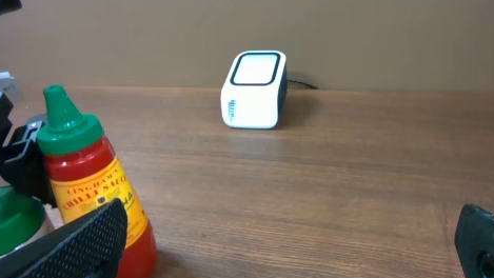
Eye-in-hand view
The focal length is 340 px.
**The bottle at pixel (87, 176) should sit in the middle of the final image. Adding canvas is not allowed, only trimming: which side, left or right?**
right

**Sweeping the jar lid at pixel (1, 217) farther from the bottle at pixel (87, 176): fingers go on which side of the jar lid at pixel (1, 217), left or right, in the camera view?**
right

